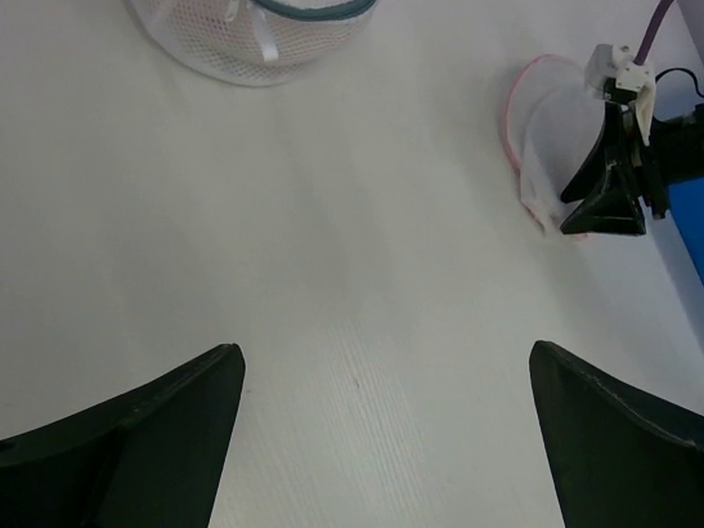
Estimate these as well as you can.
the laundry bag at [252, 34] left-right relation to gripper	left
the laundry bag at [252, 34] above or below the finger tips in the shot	above
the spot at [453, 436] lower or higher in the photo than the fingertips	lower
